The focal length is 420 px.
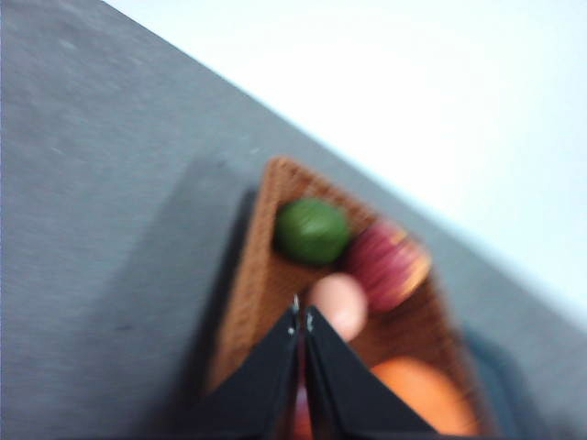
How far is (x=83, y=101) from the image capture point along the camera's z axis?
39.6 cm

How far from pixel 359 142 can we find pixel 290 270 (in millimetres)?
435

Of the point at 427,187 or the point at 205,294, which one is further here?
the point at 427,187

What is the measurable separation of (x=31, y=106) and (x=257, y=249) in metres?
0.240

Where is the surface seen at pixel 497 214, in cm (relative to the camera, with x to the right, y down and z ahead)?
(37.3, -0.9, 81.2)

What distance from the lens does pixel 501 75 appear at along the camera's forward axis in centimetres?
67.8

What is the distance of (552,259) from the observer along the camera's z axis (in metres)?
0.864

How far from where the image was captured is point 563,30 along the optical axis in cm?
64.1

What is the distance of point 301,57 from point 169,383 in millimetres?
567

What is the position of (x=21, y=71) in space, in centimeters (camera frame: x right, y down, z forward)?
(-25.4, -13.3, 37.3)

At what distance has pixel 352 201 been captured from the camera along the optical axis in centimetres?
43.0

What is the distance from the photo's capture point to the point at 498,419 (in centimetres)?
40.8

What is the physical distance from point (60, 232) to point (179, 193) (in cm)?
11.9

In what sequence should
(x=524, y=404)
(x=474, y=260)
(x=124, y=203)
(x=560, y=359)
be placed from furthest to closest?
1. (x=474, y=260)
2. (x=560, y=359)
3. (x=524, y=404)
4. (x=124, y=203)

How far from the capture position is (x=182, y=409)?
22.7 centimetres

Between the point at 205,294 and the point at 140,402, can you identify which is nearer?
the point at 140,402

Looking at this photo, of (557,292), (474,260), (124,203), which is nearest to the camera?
(124,203)

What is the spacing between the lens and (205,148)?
0.471 metres

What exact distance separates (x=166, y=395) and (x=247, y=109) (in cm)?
49.9

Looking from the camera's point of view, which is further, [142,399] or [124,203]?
[124,203]

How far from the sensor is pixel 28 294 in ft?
0.736

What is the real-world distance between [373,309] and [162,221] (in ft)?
0.645

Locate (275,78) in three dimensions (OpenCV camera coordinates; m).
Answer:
(-0.049, -0.234, 0.691)
